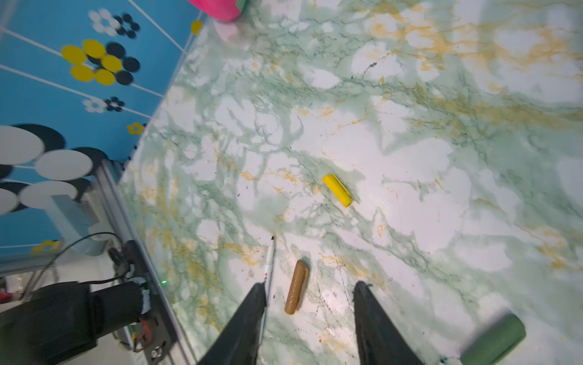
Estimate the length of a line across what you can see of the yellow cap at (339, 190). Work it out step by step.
Real span ≈ 4.1 cm
Edges: (326, 175), (351, 203)
Span in pixels = √((351 - 326)² + (203 - 175)²) = 38 px
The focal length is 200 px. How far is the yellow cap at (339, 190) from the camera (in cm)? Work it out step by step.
Depth = focal length · real span / span in pixels = 200 · 4.1 / 38 = 21.6 cm
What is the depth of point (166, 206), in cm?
36.4
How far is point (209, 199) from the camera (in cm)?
32.3
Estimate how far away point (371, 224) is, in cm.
22.2
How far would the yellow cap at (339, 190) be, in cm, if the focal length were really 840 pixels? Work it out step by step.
Depth = focal length · real span / span in pixels = 840 · 4.1 / 38 = 90.6 cm
